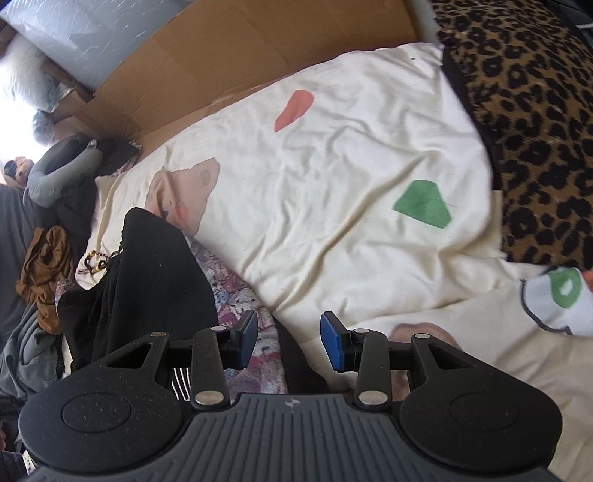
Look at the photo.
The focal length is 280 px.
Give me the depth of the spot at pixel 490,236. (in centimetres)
18.4

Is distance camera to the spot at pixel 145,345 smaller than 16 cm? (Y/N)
Y

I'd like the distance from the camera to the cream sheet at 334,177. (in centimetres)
28.3

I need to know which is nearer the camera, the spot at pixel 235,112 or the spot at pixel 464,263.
spot at pixel 464,263

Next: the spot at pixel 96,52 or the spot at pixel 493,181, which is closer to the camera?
spot at pixel 493,181

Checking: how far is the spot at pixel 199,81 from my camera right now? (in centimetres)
49.8

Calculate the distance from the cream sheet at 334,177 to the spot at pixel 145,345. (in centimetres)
24.6

